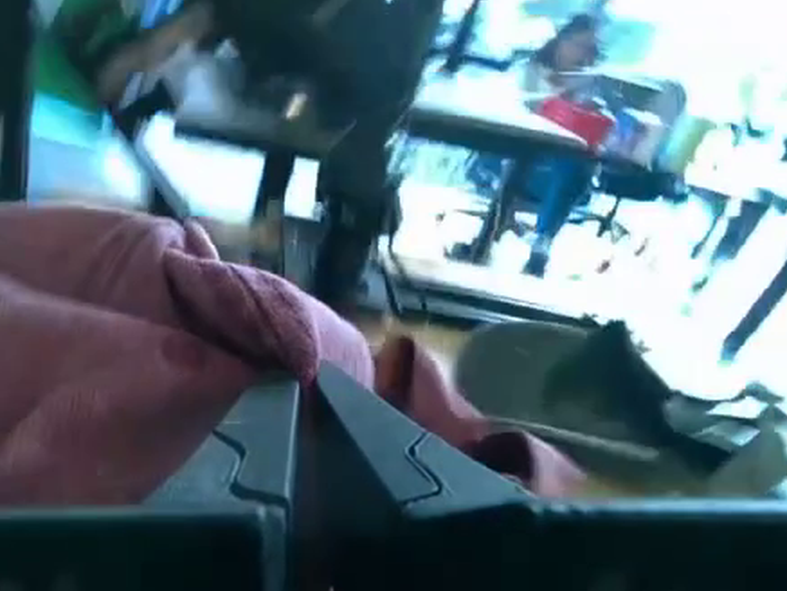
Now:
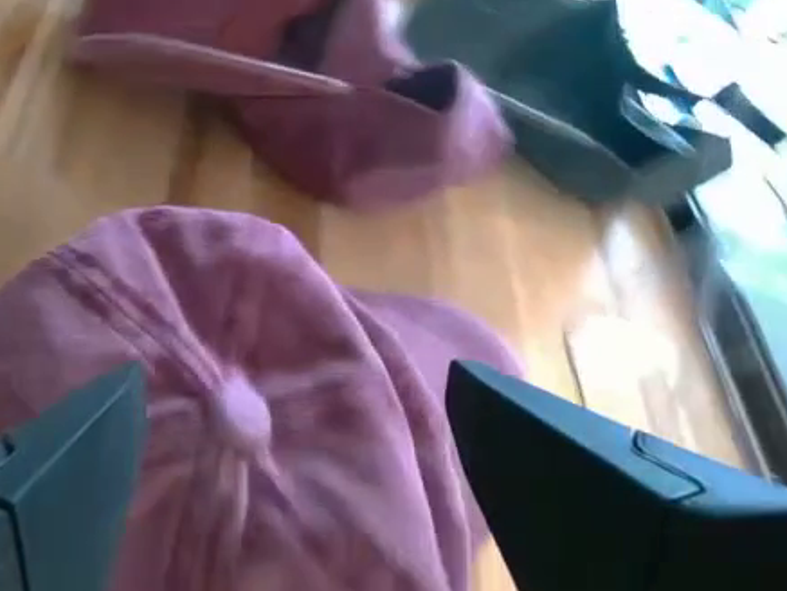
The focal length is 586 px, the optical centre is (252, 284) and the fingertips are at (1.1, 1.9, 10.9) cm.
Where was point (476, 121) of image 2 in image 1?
[553, 475]
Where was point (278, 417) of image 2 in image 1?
out of view
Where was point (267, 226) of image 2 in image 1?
out of view
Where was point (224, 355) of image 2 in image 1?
out of view
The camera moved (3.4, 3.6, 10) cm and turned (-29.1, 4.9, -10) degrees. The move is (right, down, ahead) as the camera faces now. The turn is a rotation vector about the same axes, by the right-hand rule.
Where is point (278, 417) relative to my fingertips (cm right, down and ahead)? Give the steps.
Match in image 1: out of view, so can't triangulate
Depth by eye: about 14.7 cm
Right of the camera = (x - centre x) * depth / focal length = (278 - 252) * 14.7 / 586 = 0.7 cm
Down from the camera = (y - centre y) * depth / focal length = (417 - 284) * 14.7 / 586 = 3.3 cm
From the fingertips = (right, down, depth) - fingertips = (0.7, 3.3, 14.7) - (1.1, 1.9, 10.9) = (-0.4, 1.4, 3.8) cm
Between the fingers? no
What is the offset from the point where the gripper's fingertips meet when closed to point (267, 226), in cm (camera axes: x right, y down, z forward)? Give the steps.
Match in image 1: out of view, so can't triangulate
Depth by eye: about 17.3 cm
Right of the camera = (x - centre x) * depth / focal length = (267 - 252) * 17.3 / 586 = 0.4 cm
Down from the camera = (y - centre y) * depth / focal length = (226 - 284) * 17.3 / 586 = -1.7 cm
From the fingertips = (right, down, depth) - fingertips = (0.4, -1.7, 17.3) - (1.1, 1.9, 10.9) = (-0.7, -3.6, 6.4) cm
Between the fingers? no
